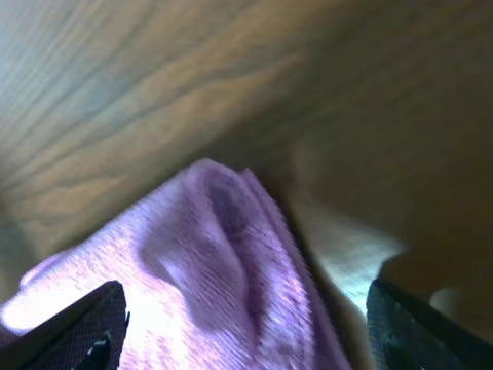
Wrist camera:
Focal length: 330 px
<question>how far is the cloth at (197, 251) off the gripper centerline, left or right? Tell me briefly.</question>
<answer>That's 17 mm to the left.</answer>
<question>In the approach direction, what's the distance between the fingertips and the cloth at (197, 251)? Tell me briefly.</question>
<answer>Still 29 mm.</answer>
